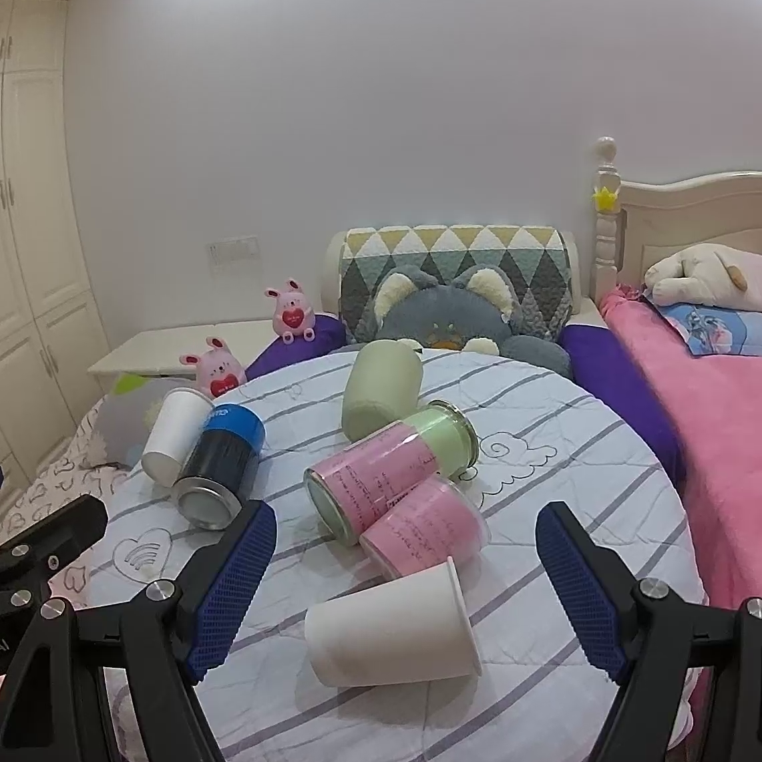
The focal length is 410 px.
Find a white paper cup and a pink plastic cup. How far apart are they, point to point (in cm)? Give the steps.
White paper cup: at (402, 631), depth ≈ 18.4 cm
Pink plastic cup: at (435, 525), depth ≈ 25.2 cm
Difference across the image ≈ 4.2 cm
Depth difference = 25.2 - 18.4 = 6.8 cm
Distance = √(difference across the image² + depth difference²) = √(4.2² + 6.8²) = 8.0 cm
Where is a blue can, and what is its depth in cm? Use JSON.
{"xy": [212, 486], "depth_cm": 29.5}
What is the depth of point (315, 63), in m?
0.972
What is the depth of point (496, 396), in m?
0.468
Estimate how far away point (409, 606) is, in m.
0.189
